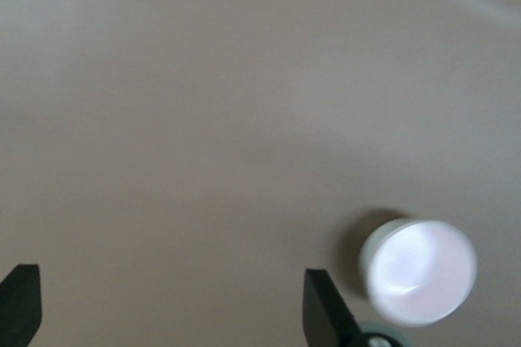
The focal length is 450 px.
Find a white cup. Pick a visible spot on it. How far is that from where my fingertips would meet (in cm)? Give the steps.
Where the fingertips would meet: at (172, 293), depth ≈ 16.4 cm
White cup: at (418, 263), depth ≈ 50.0 cm
Ahead = object depth − fingertip depth = 50.0 − 16.4 = 33.6 cm
Right of the fingertips ≈ 25.6 cm
Down from the fingertips ≈ 9.4 cm
Distance = √(ahead² + right² + down²) = √(33.6² + 25.6² + 9.4²) = 43.3 cm
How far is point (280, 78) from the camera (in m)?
0.511
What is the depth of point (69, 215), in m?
0.512
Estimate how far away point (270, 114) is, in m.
0.515
